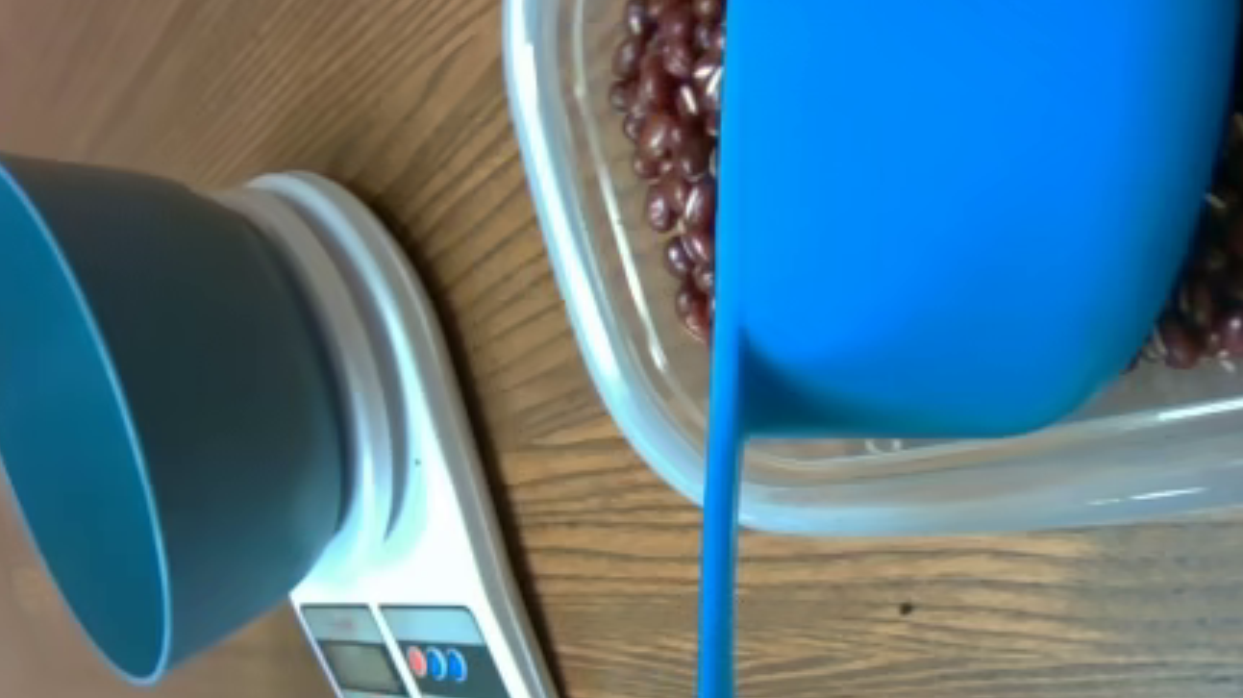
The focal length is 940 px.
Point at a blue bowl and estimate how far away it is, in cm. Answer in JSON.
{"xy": [157, 393], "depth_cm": 23.6}
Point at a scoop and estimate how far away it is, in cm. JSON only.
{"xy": [976, 90], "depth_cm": 9.7}
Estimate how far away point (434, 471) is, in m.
0.304
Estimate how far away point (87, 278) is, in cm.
23.2
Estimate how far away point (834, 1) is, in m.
0.095
